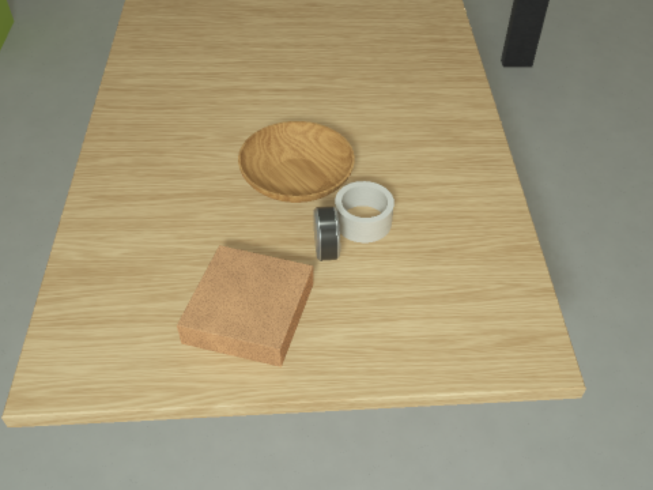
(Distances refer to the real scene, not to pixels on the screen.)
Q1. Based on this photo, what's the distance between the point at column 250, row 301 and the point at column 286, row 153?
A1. 367 millimetres

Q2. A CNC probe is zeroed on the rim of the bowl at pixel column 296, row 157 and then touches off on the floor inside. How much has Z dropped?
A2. 45 millimetres

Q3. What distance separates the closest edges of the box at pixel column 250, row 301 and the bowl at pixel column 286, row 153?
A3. 123 millimetres

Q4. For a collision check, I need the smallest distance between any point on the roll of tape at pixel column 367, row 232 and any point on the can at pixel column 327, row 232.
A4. 8 millimetres

